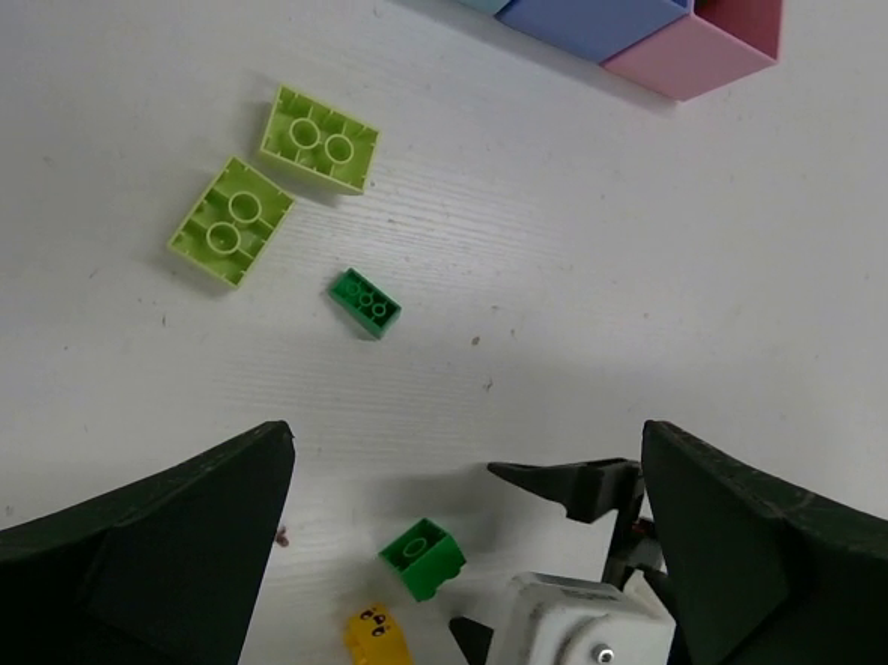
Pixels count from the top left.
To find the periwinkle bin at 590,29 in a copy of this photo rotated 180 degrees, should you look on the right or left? left
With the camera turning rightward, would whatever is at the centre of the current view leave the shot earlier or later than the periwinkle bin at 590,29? earlier
